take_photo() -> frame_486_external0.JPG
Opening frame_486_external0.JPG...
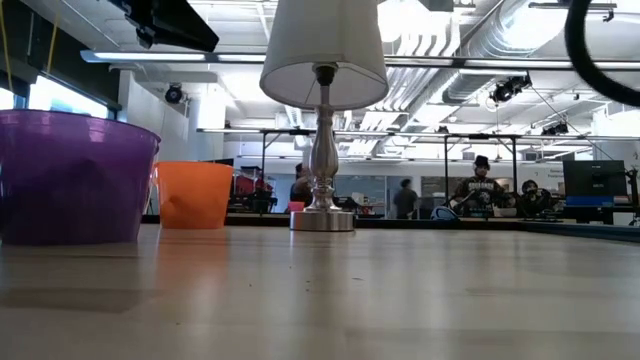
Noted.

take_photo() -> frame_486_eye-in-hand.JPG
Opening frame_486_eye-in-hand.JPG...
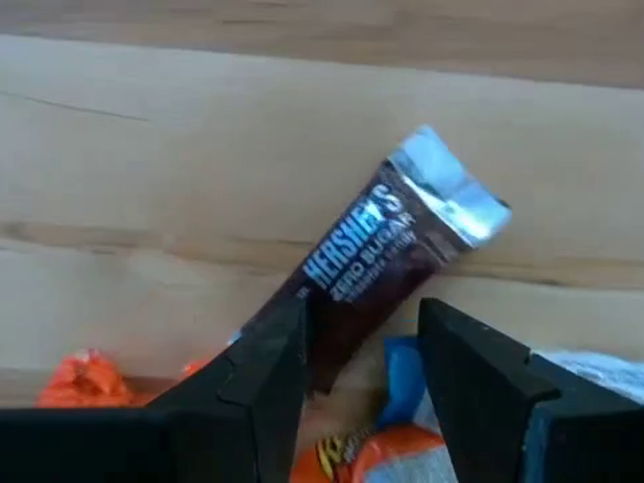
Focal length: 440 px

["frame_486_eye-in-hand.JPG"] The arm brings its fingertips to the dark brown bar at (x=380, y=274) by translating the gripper 2 mm right, 13 mm up and 2 mm back.
